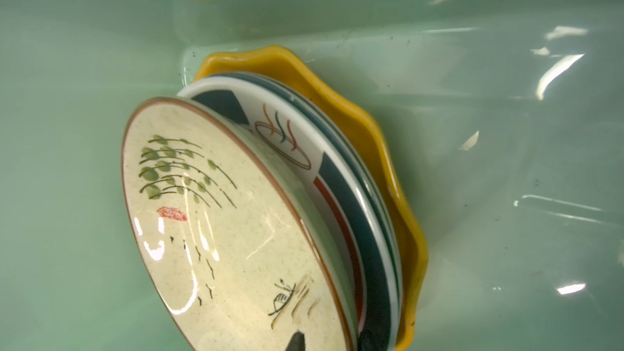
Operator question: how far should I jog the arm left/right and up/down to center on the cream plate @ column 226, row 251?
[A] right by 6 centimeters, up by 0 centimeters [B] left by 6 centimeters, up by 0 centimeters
B

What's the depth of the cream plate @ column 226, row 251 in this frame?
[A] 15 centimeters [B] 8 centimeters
A

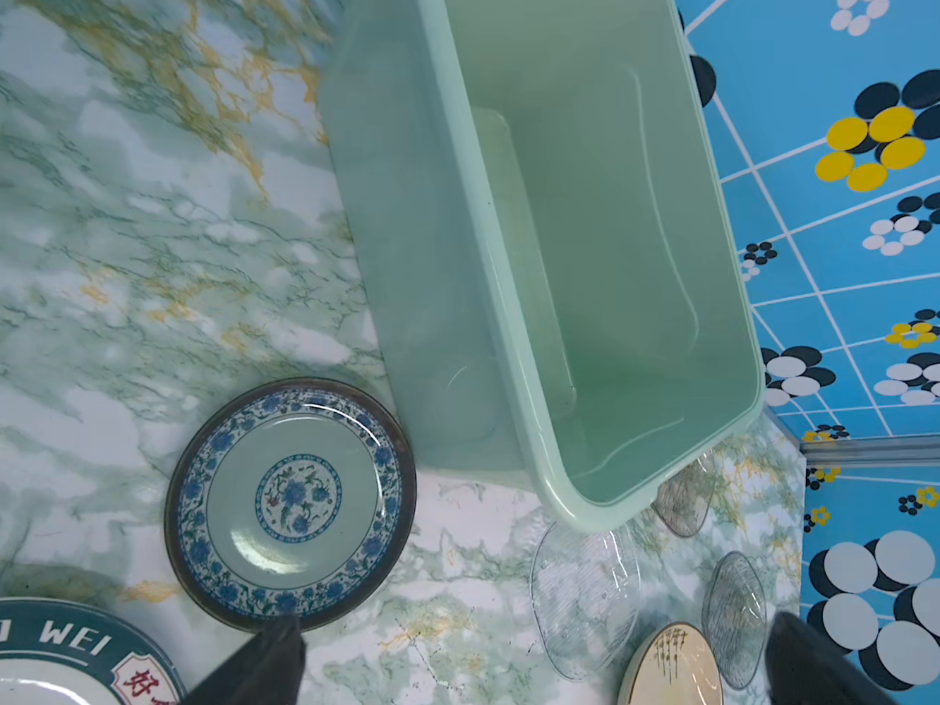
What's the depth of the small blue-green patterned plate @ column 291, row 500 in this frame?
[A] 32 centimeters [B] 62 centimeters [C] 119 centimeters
A

